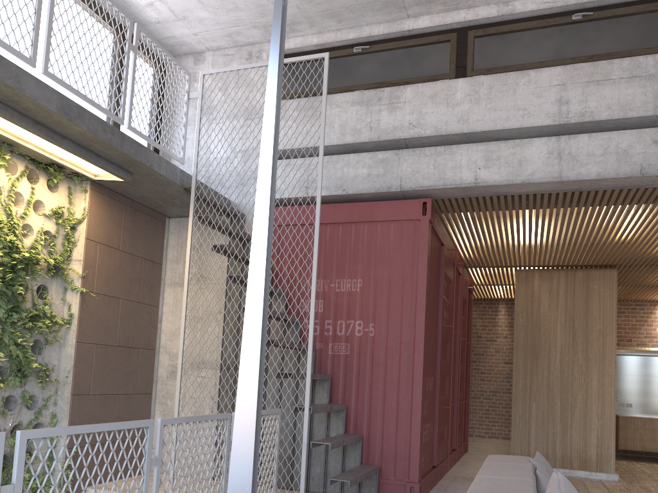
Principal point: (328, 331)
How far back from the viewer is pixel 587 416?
337 inches

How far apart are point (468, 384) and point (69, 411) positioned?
6939mm

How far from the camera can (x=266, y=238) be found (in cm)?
196

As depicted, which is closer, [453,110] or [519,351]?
[453,110]

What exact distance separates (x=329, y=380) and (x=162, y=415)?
2.09 meters

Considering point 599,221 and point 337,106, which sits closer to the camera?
point 337,106

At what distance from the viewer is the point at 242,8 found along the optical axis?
5933 millimetres

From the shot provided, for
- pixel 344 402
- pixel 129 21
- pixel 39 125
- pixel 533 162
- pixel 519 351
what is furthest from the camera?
pixel 519 351

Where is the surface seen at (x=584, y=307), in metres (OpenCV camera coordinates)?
(3.95, -0.37, 8.72)

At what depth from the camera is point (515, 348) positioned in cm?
899

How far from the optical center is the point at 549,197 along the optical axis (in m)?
6.15

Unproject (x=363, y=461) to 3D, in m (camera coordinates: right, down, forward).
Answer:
(0.35, 1.34, 5.79)

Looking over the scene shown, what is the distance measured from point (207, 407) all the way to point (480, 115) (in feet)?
13.8

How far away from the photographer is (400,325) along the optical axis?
5.80m

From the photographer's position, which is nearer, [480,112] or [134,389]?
[480,112]

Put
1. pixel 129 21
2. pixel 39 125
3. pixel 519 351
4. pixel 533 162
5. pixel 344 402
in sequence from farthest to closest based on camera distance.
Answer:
pixel 519 351 > pixel 344 402 > pixel 533 162 > pixel 129 21 > pixel 39 125

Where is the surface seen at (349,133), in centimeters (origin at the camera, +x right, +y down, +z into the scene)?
(22, -212, 606)

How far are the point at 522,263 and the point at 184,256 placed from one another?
5576 mm

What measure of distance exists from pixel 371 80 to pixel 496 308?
7967 mm

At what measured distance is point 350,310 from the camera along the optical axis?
598 centimetres

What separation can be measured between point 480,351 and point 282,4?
38.4 feet

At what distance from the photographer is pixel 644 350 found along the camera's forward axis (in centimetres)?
1136

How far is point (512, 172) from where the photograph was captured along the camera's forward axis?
214 inches
